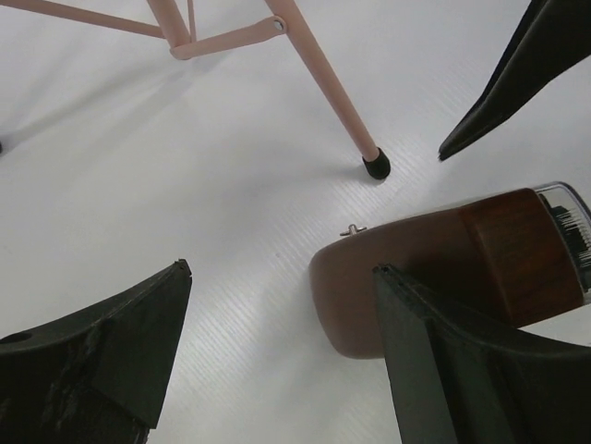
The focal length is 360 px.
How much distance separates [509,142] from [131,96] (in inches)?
13.75

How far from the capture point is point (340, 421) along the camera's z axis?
274mm

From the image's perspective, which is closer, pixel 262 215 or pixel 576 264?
pixel 576 264

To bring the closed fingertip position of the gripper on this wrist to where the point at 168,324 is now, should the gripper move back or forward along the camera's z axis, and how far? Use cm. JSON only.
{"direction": "back", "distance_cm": 2.4}

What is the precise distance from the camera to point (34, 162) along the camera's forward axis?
1.063 feet

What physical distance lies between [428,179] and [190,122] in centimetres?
22.0

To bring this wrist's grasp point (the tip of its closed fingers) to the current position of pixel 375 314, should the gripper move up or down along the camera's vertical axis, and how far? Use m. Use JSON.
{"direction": "down", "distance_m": 0.025}

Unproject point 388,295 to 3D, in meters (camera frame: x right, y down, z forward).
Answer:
(0.032, 0.024, 0.127)

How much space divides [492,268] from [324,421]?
0.730 ft

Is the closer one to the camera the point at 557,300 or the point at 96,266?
the point at 557,300

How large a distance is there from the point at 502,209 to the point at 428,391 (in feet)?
0.18

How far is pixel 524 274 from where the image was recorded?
0.333 feet

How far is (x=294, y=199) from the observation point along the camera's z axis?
12.32 inches

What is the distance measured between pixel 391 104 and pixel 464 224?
25.3cm

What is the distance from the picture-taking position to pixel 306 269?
0.30 meters

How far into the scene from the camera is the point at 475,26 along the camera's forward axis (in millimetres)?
348

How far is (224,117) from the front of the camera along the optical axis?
33.1 cm

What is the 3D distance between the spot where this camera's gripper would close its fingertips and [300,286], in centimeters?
15.1

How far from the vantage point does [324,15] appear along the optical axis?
353 mm

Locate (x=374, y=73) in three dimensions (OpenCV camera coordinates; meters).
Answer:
(0.072, -0.143, 0.338)

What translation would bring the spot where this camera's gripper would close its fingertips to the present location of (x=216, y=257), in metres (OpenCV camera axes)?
(-0.062, 0.007, 0.154)

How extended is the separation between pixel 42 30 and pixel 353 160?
0.33m

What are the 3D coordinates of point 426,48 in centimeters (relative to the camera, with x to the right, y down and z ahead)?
(12.3, -17.0, 34.3)

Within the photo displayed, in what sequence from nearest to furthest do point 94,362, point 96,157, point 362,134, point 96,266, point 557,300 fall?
point 94,362 < point 557,300 < point 362,134 < point 96,266 < point 96,157

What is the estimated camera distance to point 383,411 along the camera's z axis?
276 mm

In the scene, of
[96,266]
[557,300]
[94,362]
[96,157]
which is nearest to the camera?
[94,362]

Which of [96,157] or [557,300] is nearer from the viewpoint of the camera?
[557,300]
